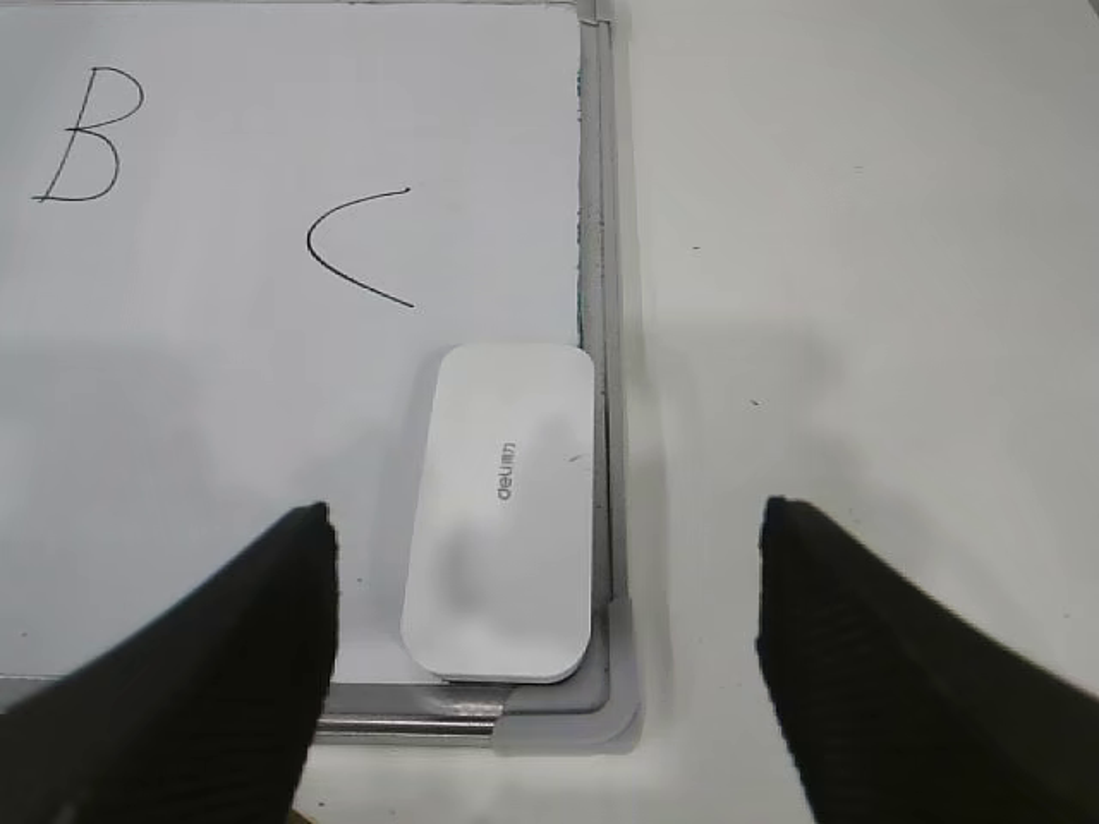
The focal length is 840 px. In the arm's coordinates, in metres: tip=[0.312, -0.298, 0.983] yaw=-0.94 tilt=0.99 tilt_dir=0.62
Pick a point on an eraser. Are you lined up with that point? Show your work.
Eraser: pixel (502, 508)
Where the gripper would land, going straight down: (532, 764)
Offset right in the picture ≈ -0.010 m
Offset up in the picture ≈ 0.076 m
Picture right, in the arm's axes = (cos(yaw), sin(yaw)) = (cos(-0.94), sin(-0.94)) = (0.590, -0.808)
Picture up, in the arm's axes = (-sin(yaw), cos(yaw)) = (0.808, 0.590)
Move = offset right · picture right + offset up · picture up = -0.010 · (0.590, -0.808) + 0.076 · (0.808, 0.590) = (0.056, 0.053) m
New position = tip + move = (0.312, -0.298) + (0.056, 0.053) = (0.368, -0.245) m
Distance to move = √(0.056² + 0.053²) = 0.077 m
Lined up (within 0.02 m)? 0.077 ≥ 0.02, so no
